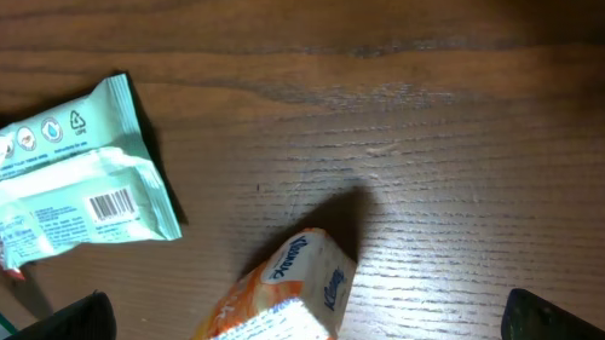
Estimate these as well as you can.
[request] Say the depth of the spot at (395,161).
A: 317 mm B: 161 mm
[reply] B
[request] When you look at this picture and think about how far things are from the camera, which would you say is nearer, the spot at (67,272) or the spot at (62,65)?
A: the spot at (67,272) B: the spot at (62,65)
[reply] B
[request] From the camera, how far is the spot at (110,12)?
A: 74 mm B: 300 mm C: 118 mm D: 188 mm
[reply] D
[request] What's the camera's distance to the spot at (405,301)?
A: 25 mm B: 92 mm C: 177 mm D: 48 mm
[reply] C
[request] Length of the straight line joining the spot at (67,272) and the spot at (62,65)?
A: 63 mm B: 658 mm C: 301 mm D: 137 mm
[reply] D
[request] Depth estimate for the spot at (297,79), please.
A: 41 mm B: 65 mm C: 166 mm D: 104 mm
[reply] C
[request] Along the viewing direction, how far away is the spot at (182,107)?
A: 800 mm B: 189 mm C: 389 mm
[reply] B
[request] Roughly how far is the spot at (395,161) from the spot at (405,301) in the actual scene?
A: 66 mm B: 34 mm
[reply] A
